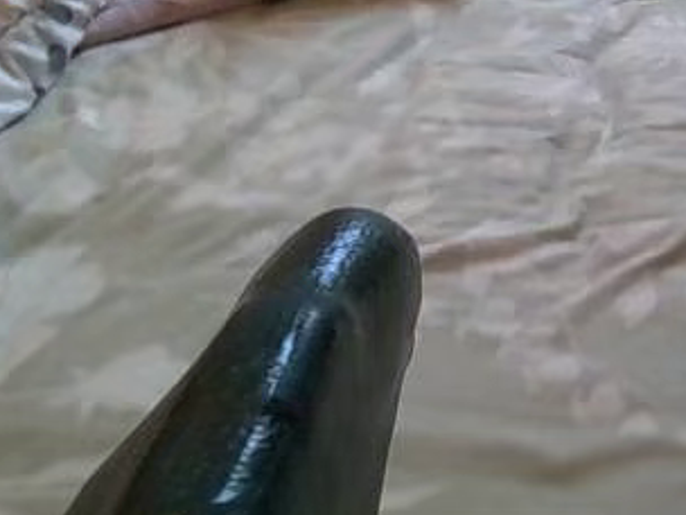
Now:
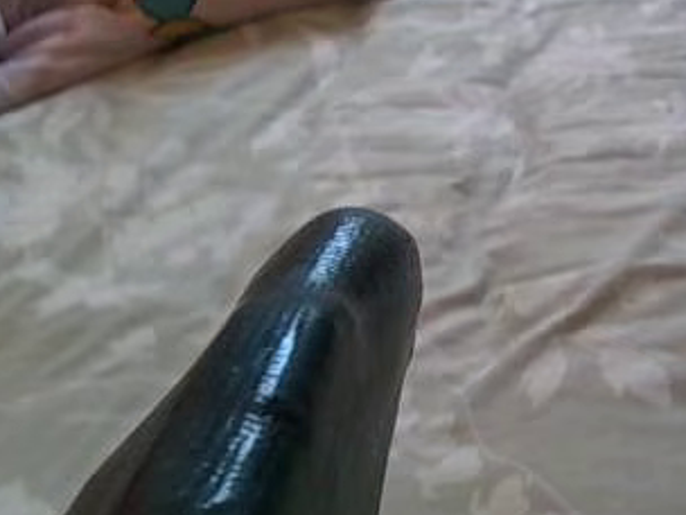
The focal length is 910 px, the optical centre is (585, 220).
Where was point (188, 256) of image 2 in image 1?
[304, 174]
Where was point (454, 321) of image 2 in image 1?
[552, 252]
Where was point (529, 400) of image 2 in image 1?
[623, 321]
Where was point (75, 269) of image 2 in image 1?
[203, 175]
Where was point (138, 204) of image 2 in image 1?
[258, 126]
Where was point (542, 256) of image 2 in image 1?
[632, 204]
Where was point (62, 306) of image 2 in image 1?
[192, 204]
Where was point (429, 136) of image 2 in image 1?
[524, 96]
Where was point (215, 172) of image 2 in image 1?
[326, 108]
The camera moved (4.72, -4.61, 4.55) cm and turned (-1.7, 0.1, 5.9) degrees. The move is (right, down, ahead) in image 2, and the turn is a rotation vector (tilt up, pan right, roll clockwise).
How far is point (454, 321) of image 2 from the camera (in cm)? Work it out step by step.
Same point in image 1: (552, 252)
Lens distortion: small
With the camera's turn undone = (552, 252) rotated by (1.7, -0.1, -5.9) degrees = (553, 228)
Shift in x = 553 - 454 = 99 px
Pixels from centre = 553 - 585 = -32 px
Depth = (focal length × move right - pixels from centre × move ahead) / shift = (910 × 4.72 - (-32) × 4.55) / 99 = (4295.2 - (-145.6)) / 99 = 4440.8 / 99 = 44.9 cm
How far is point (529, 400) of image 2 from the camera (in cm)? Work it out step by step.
Same point in image 1: (623, 321)
Lens distortion: small
With the camera's turn undone = (623, 321) rotated by (1.7, -0.1, -5.9) degrees = (630, 289)
Shift in y = 289 - 400 = -111 px
Pixels from centre = 289 - 220 = 69 px
Depth = (focal length × move down - pixels from centre × move ahead) / shift = (910 × (-4.61) - 69 × 4.55) / (-111) = (-4195.1 - 313.95) / (-111) = -4509.05 / (-111) = 40.6 cm
